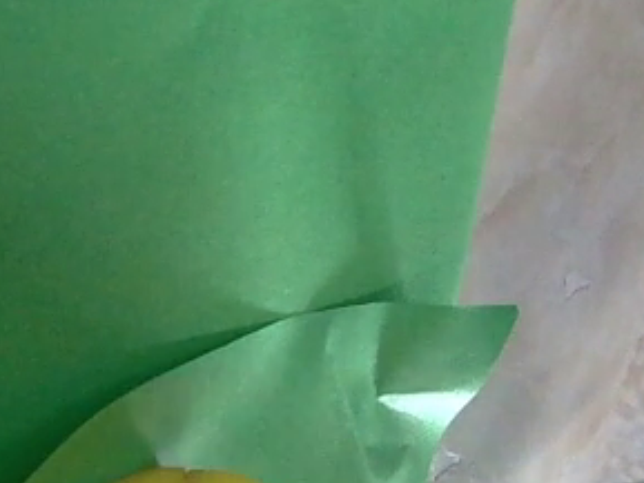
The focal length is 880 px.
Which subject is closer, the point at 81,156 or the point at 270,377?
the point at 81,156

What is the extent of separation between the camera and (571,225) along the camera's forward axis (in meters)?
0.178

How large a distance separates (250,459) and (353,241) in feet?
0.094

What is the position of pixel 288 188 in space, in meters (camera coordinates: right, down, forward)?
(-0.004, -0.006, 0.094)

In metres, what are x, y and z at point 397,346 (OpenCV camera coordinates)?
(0.010, 0.014, 0.124)

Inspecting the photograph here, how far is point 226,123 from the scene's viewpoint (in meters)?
0.083

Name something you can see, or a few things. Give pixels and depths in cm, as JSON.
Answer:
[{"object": "paper", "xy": [172, 56], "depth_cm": 7.4}]

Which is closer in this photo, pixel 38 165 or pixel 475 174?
pixel 38 165

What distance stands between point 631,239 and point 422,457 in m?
0.102

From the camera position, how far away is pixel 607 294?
0.213 meters

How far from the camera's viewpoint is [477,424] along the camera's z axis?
0.168 metres

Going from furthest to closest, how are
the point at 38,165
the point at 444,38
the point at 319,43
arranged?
the point at 444,38
the point at 319,43
the point at 38,165

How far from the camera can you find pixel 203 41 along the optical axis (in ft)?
0.253

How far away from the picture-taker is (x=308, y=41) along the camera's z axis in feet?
0.294

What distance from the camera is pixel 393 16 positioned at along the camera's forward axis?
101 mm

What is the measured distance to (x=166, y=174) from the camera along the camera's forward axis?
7.8 cm

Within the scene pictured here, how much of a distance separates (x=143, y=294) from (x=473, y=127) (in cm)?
6.2

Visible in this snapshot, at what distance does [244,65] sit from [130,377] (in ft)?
0.104
